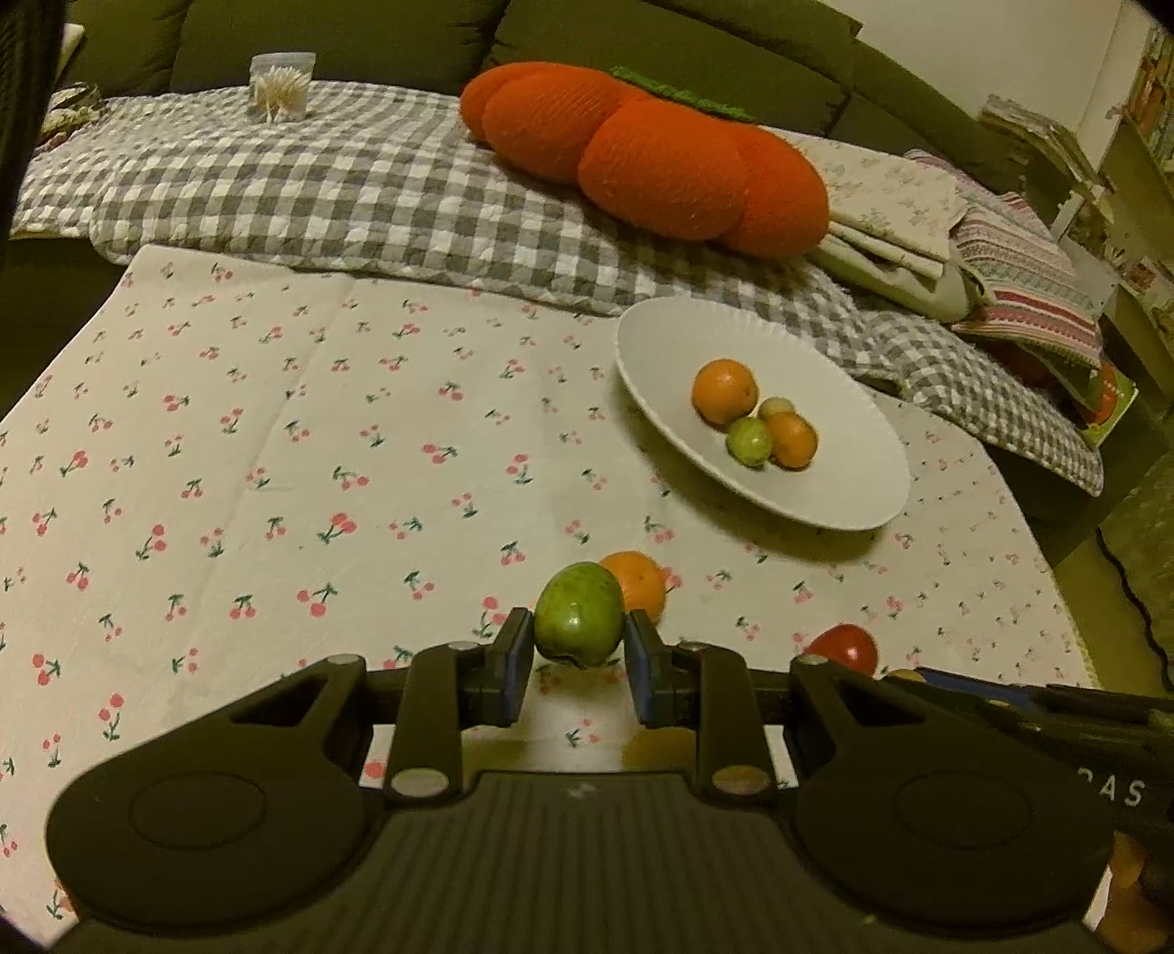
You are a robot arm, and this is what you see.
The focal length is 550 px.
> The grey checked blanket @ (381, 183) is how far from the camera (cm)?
The camera is 34.0cm from the grey checked blanket @ (381, 183).
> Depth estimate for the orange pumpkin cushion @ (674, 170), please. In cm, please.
Looks like 34.1cm.
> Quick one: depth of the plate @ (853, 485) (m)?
It's 0.316m away.
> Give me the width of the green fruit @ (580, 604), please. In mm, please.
Something like 25mm.
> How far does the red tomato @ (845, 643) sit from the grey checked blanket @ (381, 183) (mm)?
418mm or so.
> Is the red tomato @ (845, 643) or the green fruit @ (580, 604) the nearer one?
The green fruit is closest.
